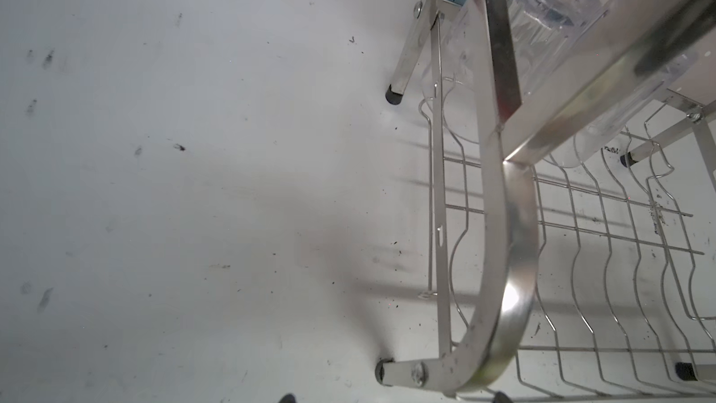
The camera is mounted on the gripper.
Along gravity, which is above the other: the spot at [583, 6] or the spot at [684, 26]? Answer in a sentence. The one that's higher is the spot at [684, 26].
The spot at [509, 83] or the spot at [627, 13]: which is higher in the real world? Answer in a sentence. Of the spot at [509, 83] and the spot at [627, 13], the spot at [627, 13] is higher.
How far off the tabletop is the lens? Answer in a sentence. The lens's height over the tabletop is 21.9 cm.
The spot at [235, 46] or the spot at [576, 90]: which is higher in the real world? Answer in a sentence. Of the spot at [235, 46] and the spot at [576, 90], the spot at [576, 90] is higher.
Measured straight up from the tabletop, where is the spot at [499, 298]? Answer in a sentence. The spot at [499, 298] is 14.4 cm above the tabletop.
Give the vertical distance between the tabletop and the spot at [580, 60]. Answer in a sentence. Measured up from the tabletop, the spot at [580, 60] is at 18.1 cm.
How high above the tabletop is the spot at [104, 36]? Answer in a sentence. The spot at [104, 36] is 0.0 cm above the tabletop.
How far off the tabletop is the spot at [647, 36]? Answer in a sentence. Relative to the tabletop, the height of the spot at [647, 36] is 19.3 cm.
